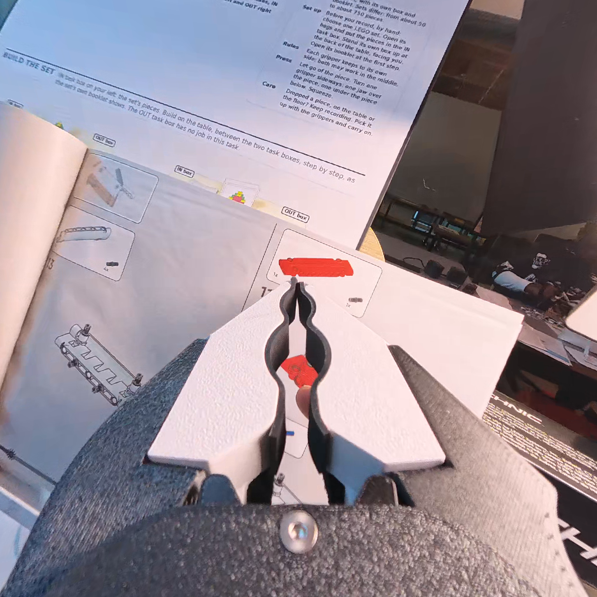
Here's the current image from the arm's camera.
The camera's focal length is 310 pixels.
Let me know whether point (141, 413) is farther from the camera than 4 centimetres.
Yes.
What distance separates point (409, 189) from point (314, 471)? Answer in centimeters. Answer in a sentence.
From point (409, 189) to point (314, 471) it is 353.7 centimetres.
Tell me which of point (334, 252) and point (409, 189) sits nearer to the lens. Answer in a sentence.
Measured from the camera, the closer of point (334, 252) and point (409, 189) is point (334, 252).
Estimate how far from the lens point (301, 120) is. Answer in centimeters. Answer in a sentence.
Point (301, 120) lies at roughly 18.5 centimetres from the camera.
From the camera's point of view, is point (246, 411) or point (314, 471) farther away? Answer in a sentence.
Of point (314, 471) and point (246, 411), the one with the larger depth is point (314, 471).
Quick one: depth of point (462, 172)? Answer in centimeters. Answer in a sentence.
From where the picture was taken, point (462, 172) is about 310.6 centimetres away.
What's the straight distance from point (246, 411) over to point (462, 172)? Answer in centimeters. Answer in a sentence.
The distance of point (246, 411) from point (462, 172) is about 365.5 centimetres.
